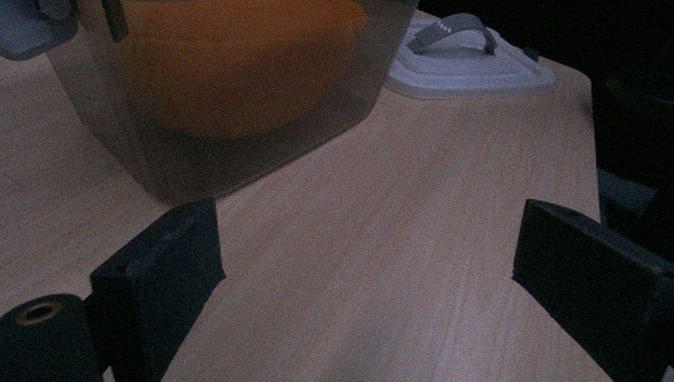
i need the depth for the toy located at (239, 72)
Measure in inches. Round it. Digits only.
6
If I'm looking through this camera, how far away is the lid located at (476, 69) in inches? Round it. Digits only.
15
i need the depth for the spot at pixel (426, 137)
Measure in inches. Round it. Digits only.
12
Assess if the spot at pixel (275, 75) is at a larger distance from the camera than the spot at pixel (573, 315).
Yes
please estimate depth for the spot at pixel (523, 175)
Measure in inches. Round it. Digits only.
11
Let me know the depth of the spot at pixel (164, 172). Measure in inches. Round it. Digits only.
7
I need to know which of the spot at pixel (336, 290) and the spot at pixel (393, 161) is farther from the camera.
spot at pixel (393, 161)
